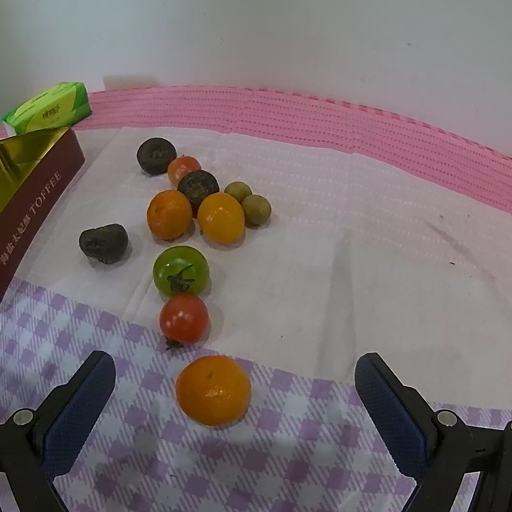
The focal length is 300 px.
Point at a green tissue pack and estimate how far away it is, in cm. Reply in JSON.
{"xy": [64, 103], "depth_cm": 35.9}
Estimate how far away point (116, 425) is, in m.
0.160
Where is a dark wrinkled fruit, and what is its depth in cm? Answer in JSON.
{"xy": [104, 243], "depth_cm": 20.9}
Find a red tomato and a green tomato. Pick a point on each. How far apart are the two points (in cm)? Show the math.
Red tomato: at (185, 315), depth ≈ 17.4 cm
Green tomato: at (179, 269), depth ≈ 18.7 cm
Offset across the image ≈ 2.8 cm
Depth offset = 18.7 − 17.4 = 1.3 cm
Straight-line distance = √(offset across the image² + depth offset²) = √(2.8² + 1.3²) = 3.1 cm
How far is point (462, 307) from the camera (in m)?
0.191
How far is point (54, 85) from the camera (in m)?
0.472
